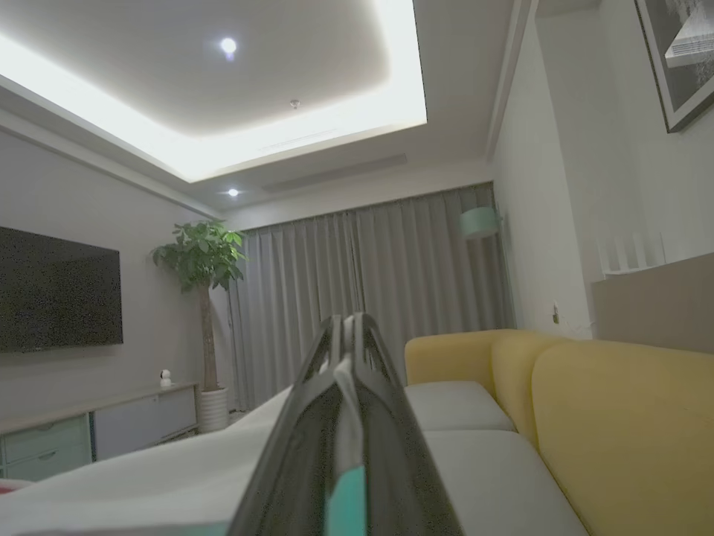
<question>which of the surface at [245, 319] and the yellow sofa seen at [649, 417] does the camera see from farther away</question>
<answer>the surface at [245, 319]</answer>
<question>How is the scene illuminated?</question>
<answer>The room is lit by bright recessed strip lighting and small spotlights in the ceiling.</answer>
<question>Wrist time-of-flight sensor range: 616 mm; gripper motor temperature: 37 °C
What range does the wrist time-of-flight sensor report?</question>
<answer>616 mm</answer>
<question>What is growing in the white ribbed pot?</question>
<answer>A tall, leafy green plant</answer>
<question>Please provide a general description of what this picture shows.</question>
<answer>The picture shows a living room with a yellow sofa with pale seats, a wall-mounted television, a tall potted plant and closed grey curtains, with dark gripper jaws in the foreground.</answer>
